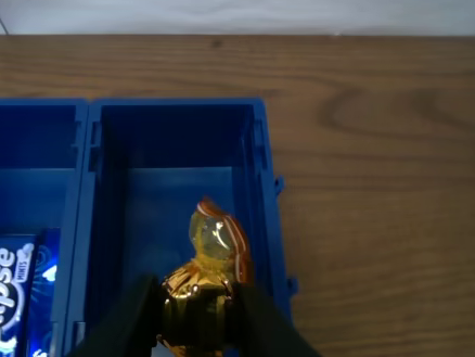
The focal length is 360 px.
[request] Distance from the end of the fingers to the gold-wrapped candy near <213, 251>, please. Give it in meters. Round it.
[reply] Estimated at 0.01 meters.
